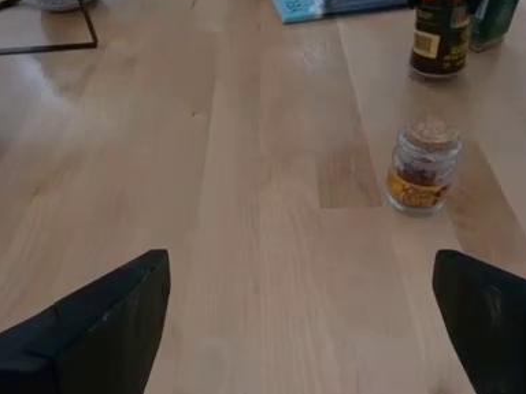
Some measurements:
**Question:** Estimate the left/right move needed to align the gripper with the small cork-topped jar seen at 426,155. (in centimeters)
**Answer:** 8.6 centimeters to the right.

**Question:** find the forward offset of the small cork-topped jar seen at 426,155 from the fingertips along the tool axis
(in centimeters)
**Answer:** 15.9 centimeters.

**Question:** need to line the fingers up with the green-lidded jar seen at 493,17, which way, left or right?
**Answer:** Right.

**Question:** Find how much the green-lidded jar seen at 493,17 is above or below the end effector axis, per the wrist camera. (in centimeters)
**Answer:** 7.2 centimeters up.

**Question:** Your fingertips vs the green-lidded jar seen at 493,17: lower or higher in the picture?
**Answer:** Lower.

